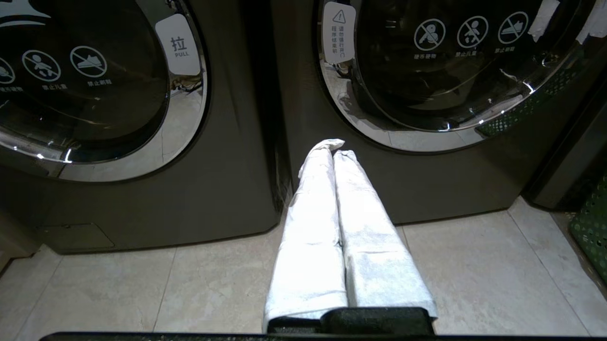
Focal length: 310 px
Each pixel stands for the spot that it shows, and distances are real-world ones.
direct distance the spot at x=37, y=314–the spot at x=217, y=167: 63.7 centimeters
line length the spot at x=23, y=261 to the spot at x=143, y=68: 81.5 centimeters
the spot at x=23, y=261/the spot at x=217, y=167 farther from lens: the spot at x=23, y=261
